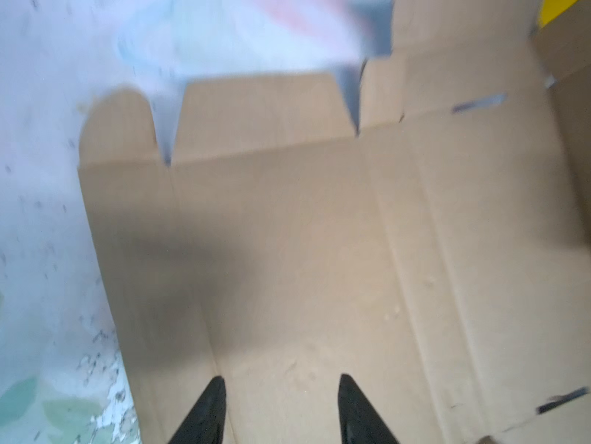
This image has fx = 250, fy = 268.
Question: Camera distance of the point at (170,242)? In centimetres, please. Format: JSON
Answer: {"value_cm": 17.1}

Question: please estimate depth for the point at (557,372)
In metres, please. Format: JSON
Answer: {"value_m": 0.239}

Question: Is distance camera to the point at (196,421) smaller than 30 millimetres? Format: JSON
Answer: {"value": false}

